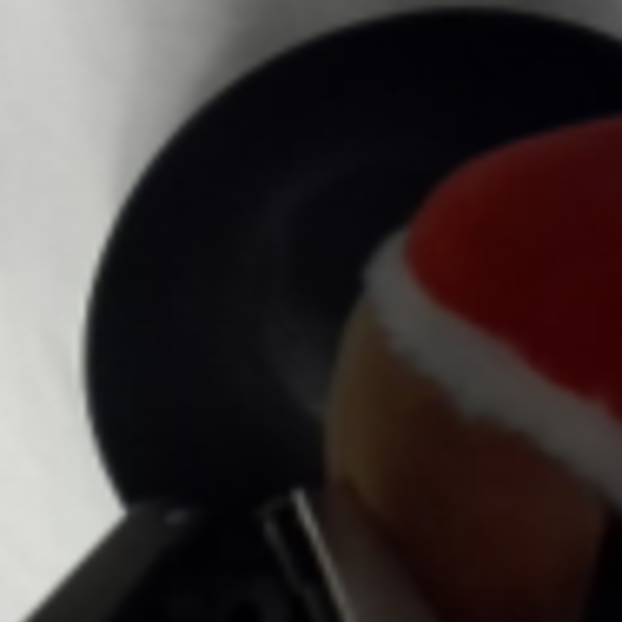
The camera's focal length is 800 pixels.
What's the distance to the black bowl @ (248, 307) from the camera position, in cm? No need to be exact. 25
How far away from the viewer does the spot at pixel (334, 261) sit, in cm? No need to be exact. 25
